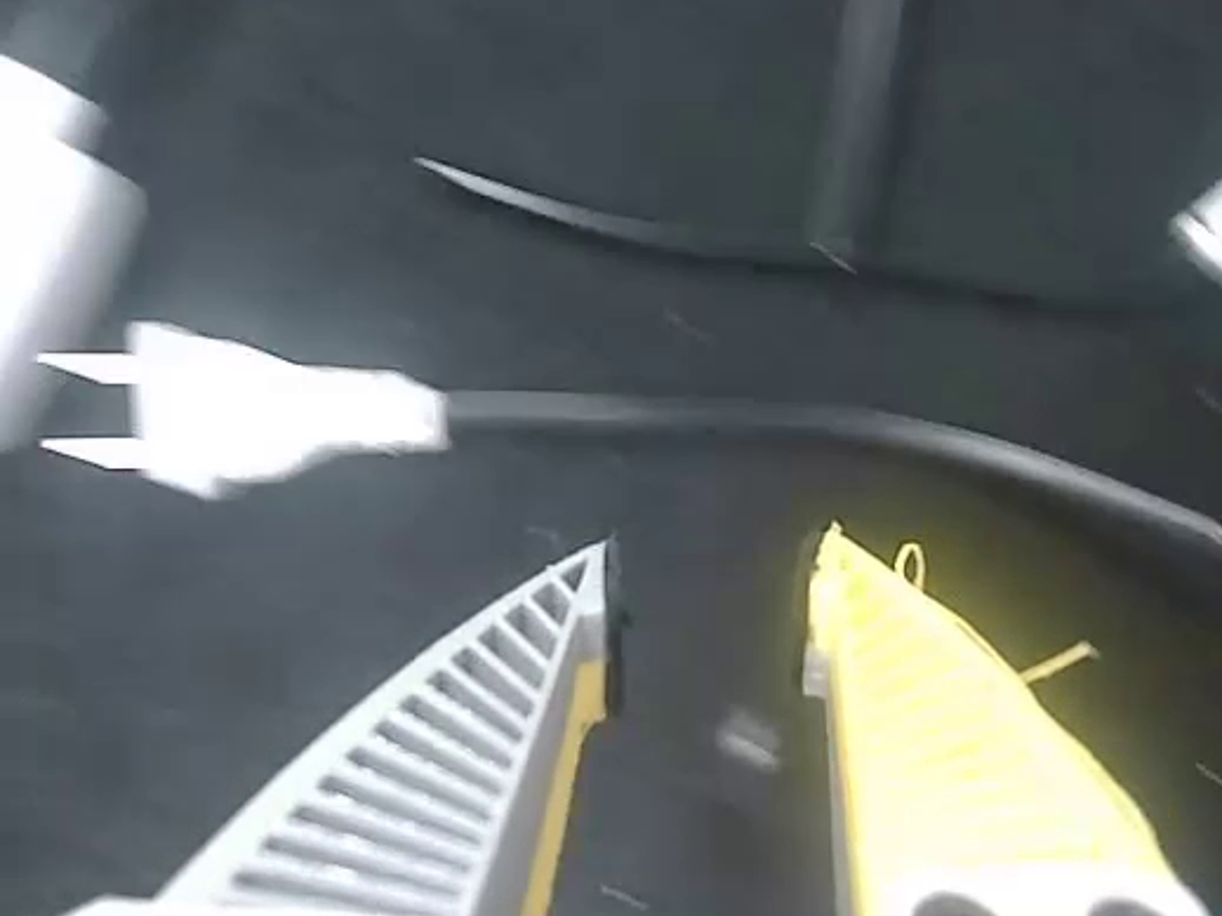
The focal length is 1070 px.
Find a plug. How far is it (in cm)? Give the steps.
Pixel: (227, 415)
Edges: (224, 492), (254, 349)
Apparent size = √((254 − 224)² + (492 − 349)²) = 146 px
Actual size ≈ 2.4 cm
Distance from the camera = focal length × actual size / apparent size = 1070 × 2.4 / 146 = 17.6 cm
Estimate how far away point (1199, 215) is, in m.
0.187
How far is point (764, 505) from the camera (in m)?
0.180
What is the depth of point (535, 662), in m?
0.107
